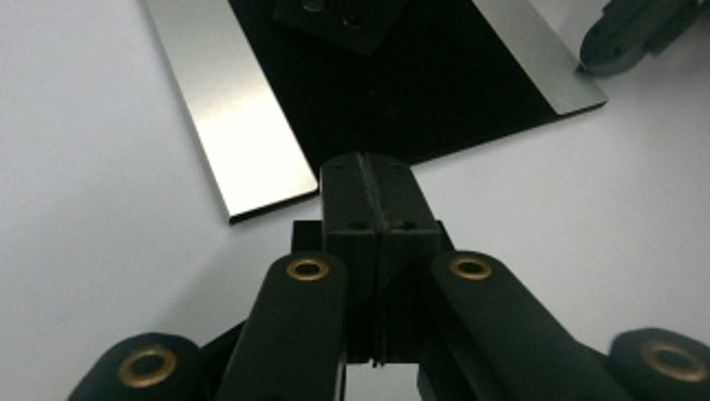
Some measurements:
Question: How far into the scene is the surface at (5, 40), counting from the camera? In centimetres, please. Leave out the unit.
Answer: 15.5

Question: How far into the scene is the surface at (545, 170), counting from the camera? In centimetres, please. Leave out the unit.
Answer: 18.1

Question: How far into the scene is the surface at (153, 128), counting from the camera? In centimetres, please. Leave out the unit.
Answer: 15.1

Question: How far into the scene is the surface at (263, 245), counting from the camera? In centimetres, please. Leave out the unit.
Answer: 14.0

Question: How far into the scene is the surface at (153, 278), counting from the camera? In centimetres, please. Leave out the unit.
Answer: 12.7

